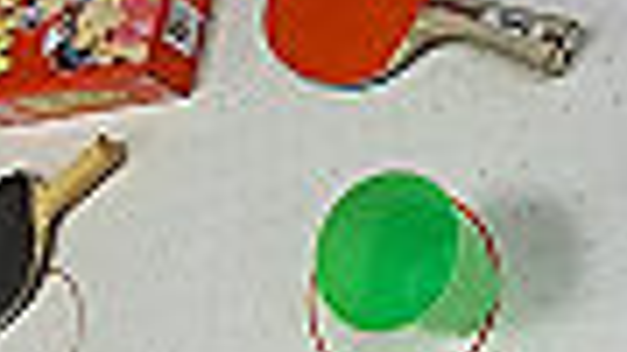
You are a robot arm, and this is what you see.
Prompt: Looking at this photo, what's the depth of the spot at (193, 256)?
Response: approx. 47.9 centimetres

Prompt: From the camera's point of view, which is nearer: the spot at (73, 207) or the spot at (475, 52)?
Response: the spot at (475, 52)

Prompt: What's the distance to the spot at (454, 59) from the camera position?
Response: approx. 40.2 centimetres

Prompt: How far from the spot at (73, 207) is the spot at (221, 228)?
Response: approx. 18.7 centimetres

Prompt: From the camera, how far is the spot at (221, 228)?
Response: approx. 47.2 centimetres

